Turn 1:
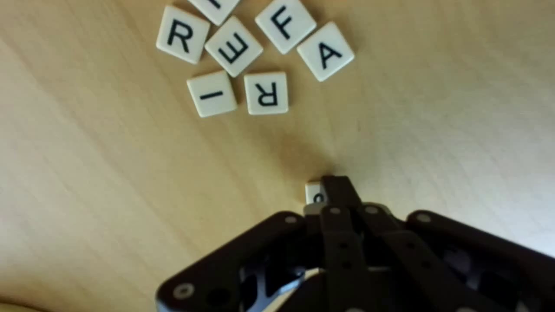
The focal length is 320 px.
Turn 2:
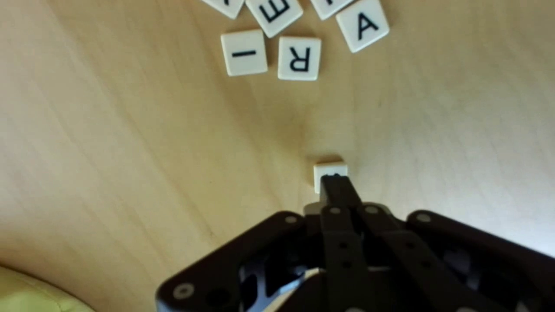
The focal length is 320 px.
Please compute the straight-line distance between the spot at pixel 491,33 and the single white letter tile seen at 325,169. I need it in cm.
10.2 cm

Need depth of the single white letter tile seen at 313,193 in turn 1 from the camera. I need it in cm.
17.3 cm

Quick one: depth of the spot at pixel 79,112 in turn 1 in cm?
15.4 cm

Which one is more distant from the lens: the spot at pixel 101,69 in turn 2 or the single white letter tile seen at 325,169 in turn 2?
The single white letter tile seen at 325,169 in turn 2

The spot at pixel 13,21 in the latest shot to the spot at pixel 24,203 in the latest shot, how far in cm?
10.2 cm

